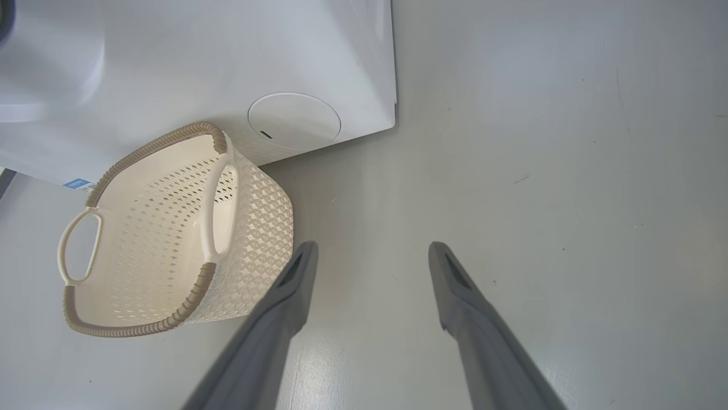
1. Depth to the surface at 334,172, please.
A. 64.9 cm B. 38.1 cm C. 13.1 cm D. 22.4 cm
B
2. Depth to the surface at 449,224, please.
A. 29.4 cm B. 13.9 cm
A
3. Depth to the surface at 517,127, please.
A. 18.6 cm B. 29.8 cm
B
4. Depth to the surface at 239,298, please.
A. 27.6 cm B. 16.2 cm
A
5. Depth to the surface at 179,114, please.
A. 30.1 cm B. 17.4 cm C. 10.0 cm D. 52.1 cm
A
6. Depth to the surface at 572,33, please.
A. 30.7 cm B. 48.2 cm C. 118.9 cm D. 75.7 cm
A
